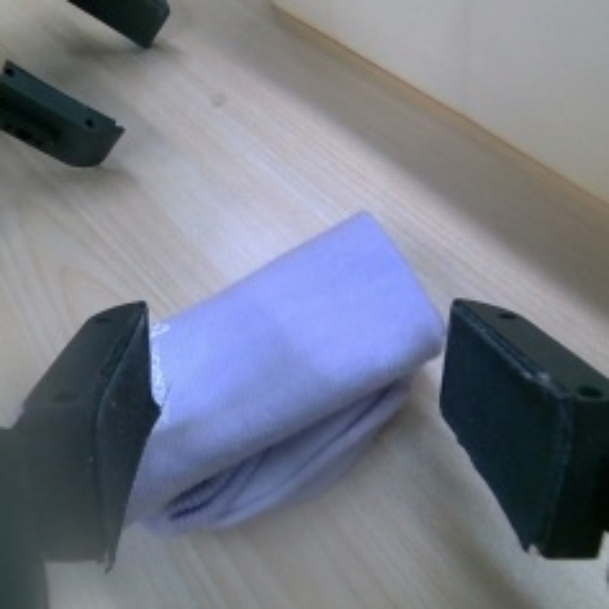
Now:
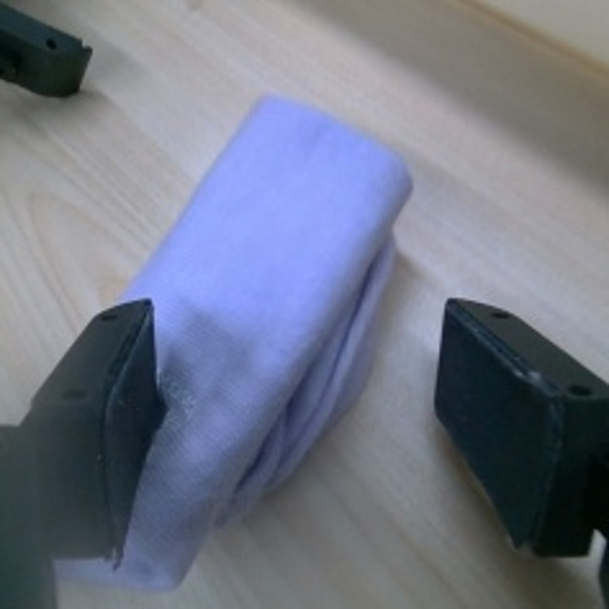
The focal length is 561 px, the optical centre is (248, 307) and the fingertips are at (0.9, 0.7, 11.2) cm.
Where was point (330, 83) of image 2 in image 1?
[339, 183]
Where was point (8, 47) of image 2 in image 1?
[50, 123]
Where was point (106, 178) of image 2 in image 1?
[132, 258]
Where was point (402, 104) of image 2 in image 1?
[404, 207]
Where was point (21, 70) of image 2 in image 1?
[58, 144]
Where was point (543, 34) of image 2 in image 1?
[528, 155]
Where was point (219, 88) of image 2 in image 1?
[241, 182]
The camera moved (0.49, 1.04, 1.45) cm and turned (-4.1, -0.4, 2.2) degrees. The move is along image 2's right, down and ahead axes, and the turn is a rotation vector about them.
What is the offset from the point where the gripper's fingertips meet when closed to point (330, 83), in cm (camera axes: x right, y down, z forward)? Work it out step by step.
In image 1: (339, 183)
Lens distortion: small
Without the rotation = (339, 183) rotated by (4.1, 0.4, -2.2) degrees = (339, 136)
Disparity in y = 136 - 83 = 53 px
Pixels from centre = 136 - 307 = -171 px
Depth = (focal length * move down - pixels from centre * move ahead) / disparity = (561 * 1.04 - (-171) * 1.45) / 53 = (583.44 - (-247.95)) / 53 = 831.39 / 53 = 15.7 cm
Right of the camera = (x - centre x) * depth / focal length = (330 - 248) * 15.7 / 561 = 2.3 cm
Down from the camera = (y - centre y) * depth / focal length = (83 - 307) * 15.7 / 561 = -6.3 cm
From the fingertips = (right, down, depth) - fingertips = (2.3, -6.3, 15.7) - (0.9, 0.7, 11.2) = (1.4, -7.0, 4.5) cm
Would closing now pinch that exact spot? no
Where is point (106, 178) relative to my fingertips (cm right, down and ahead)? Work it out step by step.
In image 1: (132, 258)
Lens distortion: small
Without the rotation = (132, 258) rotated by (4.1, 0.4, -2.2) degrees = (133, 222)
Disparity in y = 222 - 178 = 44 px
Pixels from centre = 222 - 307 = -85 px
Depth = (focal length * move down - pixels from centre * move ahead) / disparity = (561 * 1.04 - (-85) * 1.45) / 44 = (583.44 - (-123.25)) / 44 = 706.69 / 44 = 16.1 cm
Right of the camera = (x - centre x) * depth / focal length = (106 - 248) * 16.1 / 561 = -4.1 cm
Down from the camera = (y - centre y) * depth / focal length = (178 - 307) * 16.1 / 561 = -3.7 cm
From the fingertips = (right, down, depth) - fingertips = (-4.1, -3.7, 16.1) - (0.9, 0.7, 11.2) = (-5.0, -4.4, 4.9) cm
Would closing now pinch that exact spot? no
